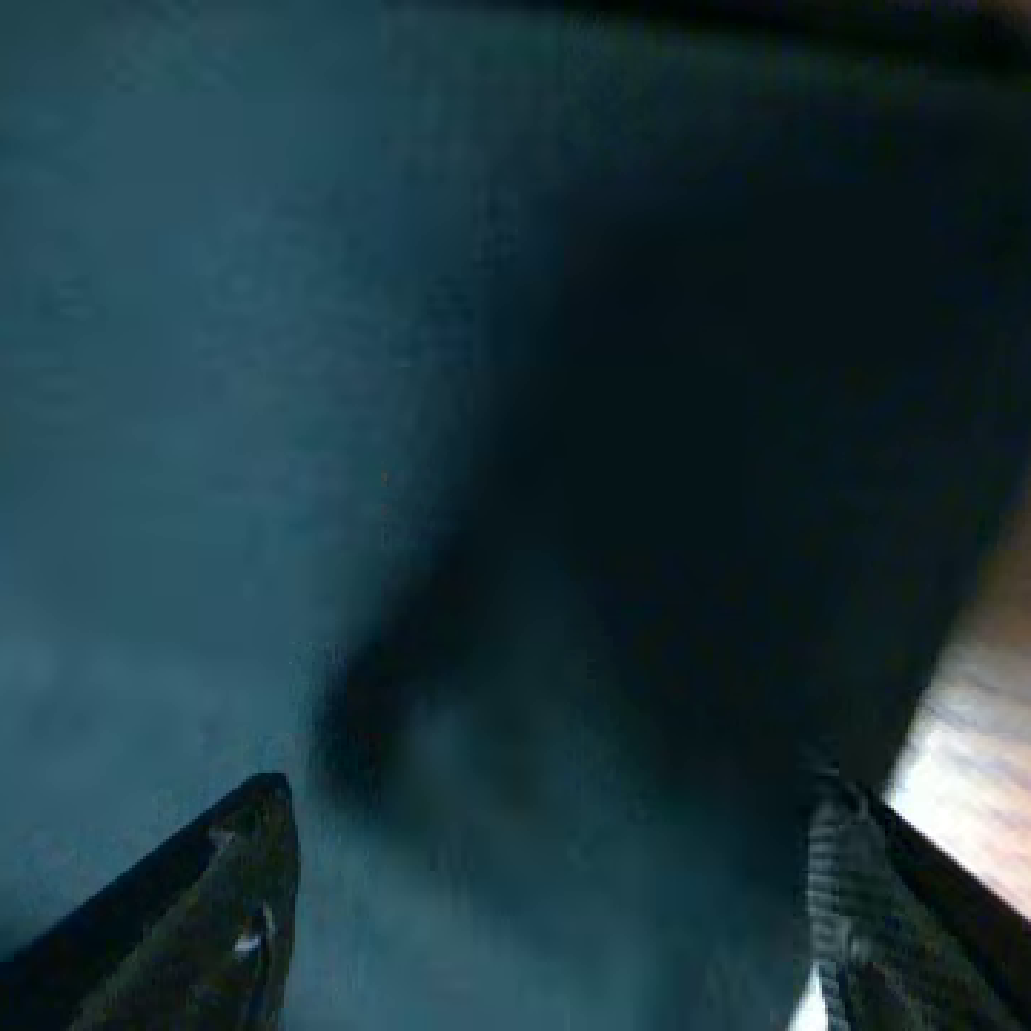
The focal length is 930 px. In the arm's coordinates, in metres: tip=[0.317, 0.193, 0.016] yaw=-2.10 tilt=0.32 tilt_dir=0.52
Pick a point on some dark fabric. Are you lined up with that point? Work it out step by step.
Dark fabric: pixel (350, 396)
Where the gripper would land: (604, 744)
Error right in the picture ≈ -0.033 m
Error up in the picture ≈ 0.042 m
Picture right, in the arm's axes = (cos(yaw), sin(yaw)) = (cos(-2.10), sin(-2.10)) = (-0.505, -0.863)
Picture up, in the arm's axes = (-sin(yaw), cos(yaw)) = (0.863, -0.505)
Move = error right × picture right + error up × picture up = -0.033 × (-0.505, -0.863) + 0.042 × (0.863, -0.505) = (0.053, 0.007) m
Goal = tip + move = (0.317, 0.193) + (0.053, 0.007) = (0.370, 0.200) m
Distance to move = √(0.053² + 0.007²) = 0.053 m
Lined up (within 0.02 m)? 0.053 ≥ 0.02, so no
